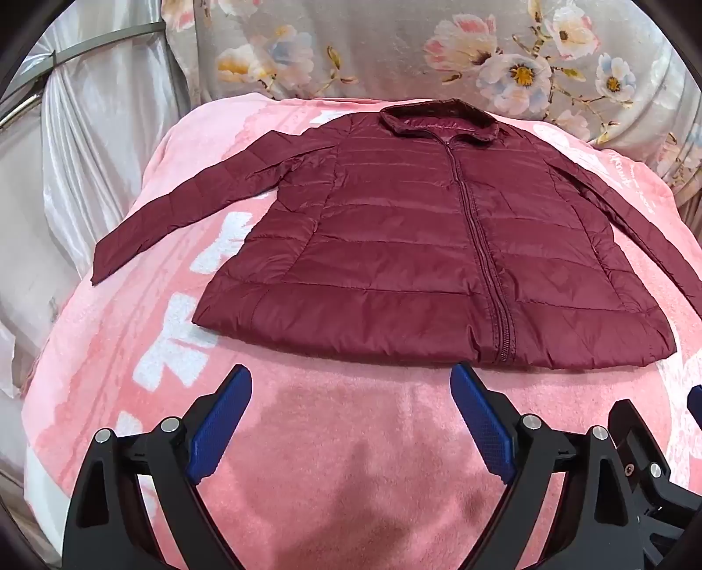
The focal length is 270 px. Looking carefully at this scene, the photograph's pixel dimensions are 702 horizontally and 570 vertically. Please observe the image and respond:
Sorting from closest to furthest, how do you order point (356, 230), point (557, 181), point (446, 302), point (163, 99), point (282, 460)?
point (282, 460), point (446, 302), point (356, 230), point (557, 181), point (163, 99)

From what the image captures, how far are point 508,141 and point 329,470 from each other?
22.86 inches

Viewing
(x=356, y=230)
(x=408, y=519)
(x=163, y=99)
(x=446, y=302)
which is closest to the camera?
(x=408, y=519)

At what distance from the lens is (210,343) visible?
0.741ft

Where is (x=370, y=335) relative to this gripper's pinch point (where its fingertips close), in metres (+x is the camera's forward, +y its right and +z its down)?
(0.056, 0.014, -0.006)

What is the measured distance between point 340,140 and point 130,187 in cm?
49.6

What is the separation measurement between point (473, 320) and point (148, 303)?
0.34 meters

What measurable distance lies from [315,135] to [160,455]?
54.3 cm

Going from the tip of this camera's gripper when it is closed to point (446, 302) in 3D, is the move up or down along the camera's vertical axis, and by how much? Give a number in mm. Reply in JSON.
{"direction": "up", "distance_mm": 29}

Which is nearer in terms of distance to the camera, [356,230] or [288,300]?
[288,300]

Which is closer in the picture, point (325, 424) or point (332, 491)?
point (332, 491)

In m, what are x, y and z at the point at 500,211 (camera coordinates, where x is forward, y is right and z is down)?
(0.288, 0.182, -0.101)

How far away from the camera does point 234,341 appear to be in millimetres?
226

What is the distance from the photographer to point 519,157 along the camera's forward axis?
38.3cm

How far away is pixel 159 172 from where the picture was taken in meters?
0.45

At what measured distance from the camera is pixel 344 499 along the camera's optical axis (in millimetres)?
144

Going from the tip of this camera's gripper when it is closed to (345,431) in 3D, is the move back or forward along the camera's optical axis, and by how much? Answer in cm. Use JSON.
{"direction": "forward", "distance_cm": 4.5}

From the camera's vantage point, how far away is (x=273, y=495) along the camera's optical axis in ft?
0.48

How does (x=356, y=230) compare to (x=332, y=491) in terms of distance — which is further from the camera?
(x=356, y=230)

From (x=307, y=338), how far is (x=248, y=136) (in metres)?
0.49

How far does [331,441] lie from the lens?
17.1cm

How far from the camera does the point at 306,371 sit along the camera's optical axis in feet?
0.68

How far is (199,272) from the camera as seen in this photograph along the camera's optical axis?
0.28 metres

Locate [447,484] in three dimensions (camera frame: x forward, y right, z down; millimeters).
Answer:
(143, 65, 128)

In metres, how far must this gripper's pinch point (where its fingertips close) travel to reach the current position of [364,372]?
0.08

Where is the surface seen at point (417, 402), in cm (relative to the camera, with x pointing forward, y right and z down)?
(18.4, 4.8, 7.9)

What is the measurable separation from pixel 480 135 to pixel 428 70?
10.24 inches
